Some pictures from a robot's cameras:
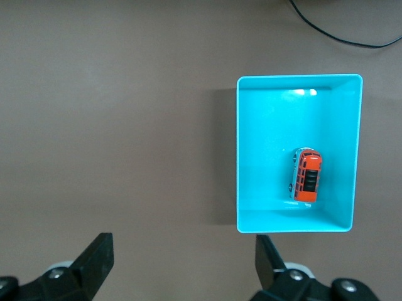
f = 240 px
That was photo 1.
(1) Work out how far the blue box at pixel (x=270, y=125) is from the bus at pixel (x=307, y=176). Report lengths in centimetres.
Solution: 14.3
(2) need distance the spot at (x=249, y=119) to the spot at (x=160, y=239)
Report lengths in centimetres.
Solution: 37.7
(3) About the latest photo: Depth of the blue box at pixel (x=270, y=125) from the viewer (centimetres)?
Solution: 57.7
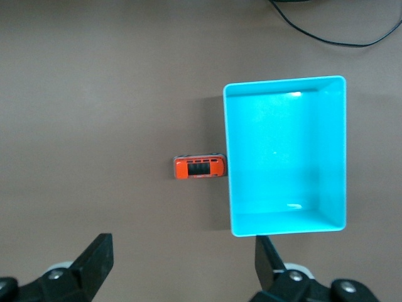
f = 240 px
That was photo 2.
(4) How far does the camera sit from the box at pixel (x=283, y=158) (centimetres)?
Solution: 59.7
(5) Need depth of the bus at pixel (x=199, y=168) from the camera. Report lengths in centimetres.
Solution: 55.0
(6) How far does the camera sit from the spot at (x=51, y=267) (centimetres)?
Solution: 64.9
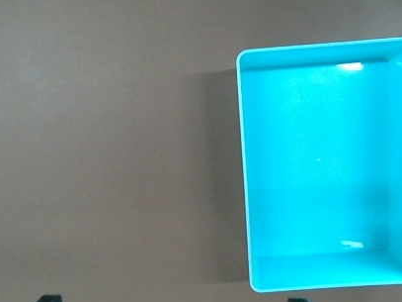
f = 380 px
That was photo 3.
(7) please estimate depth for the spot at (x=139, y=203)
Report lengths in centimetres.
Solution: 61.0
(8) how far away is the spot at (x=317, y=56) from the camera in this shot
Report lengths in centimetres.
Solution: 53.2
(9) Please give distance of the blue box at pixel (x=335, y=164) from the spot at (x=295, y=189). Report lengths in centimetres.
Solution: 7.2
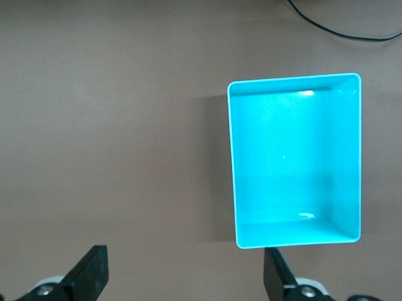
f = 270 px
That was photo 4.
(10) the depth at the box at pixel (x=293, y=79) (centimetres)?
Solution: 47.8
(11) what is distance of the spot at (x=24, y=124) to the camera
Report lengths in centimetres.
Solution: 61.3
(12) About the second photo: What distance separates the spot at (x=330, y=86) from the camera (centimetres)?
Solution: 53.6
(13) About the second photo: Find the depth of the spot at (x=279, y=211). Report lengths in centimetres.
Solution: 61.3
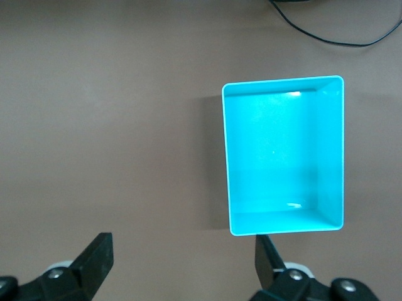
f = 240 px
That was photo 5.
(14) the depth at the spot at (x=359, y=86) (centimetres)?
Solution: 57.2
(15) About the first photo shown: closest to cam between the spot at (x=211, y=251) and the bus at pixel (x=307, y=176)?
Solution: bus at pixel (x=307, y=176)
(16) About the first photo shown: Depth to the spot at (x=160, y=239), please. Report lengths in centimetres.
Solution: 62.4
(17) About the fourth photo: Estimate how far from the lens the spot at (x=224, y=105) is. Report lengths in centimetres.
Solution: 58.8
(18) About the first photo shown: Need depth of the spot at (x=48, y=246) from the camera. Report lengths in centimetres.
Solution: 63.5
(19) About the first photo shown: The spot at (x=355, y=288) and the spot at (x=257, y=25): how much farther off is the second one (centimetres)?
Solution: 45.4
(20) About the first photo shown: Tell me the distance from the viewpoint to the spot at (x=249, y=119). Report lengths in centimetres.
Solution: 57.6
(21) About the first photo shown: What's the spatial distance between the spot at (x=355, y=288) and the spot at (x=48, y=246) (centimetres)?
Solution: 74.1
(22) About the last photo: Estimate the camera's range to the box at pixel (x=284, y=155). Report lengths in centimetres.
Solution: 59.6
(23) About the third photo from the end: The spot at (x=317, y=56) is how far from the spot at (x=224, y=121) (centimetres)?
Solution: 16.2
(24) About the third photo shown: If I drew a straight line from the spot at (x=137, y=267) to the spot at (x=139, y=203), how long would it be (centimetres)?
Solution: 10.8
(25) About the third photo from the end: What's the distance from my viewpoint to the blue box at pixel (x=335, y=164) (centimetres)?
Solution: 59.0
